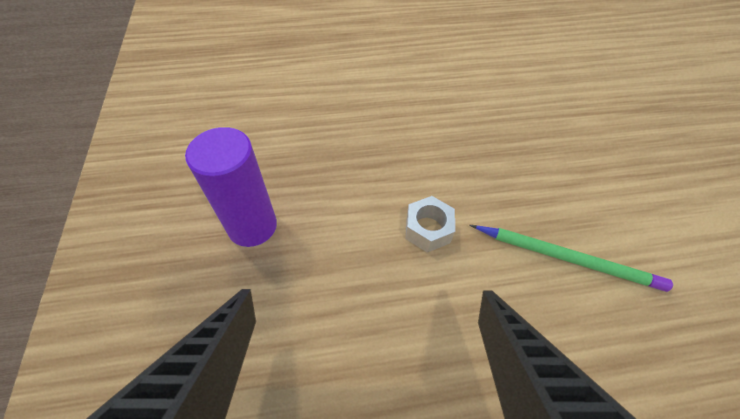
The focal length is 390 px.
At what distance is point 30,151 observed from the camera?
1.306m

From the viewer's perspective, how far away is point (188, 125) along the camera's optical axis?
266 millimetres

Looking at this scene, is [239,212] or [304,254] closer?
[239,212]

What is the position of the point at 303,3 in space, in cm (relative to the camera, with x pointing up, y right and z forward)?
(18.8, -6.1, 35.4)

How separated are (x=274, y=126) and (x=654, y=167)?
25.6cm

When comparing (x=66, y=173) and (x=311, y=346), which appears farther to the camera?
(x=66, y=173)

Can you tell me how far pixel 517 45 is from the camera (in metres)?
0.325

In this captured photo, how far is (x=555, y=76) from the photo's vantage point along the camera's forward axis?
304 millimetres

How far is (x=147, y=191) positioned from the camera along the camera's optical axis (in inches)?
9.26

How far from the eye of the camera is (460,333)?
193 mm

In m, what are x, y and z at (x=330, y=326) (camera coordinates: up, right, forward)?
(-0.058, -0.020, 0.193)

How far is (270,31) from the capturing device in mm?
328

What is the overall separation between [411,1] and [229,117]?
8.15 inches

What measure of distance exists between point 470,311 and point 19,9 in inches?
97.04

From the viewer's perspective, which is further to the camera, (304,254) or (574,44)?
(574,44)

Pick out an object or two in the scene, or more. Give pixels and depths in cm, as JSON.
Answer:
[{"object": "nut", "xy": [434, 213], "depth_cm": 22.4}, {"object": "cylinder", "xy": [233, 184], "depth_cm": 17.0}, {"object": "pen", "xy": [578, 257], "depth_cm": 21.0}]

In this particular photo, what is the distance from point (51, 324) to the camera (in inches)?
7.50

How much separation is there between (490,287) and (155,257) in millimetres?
182
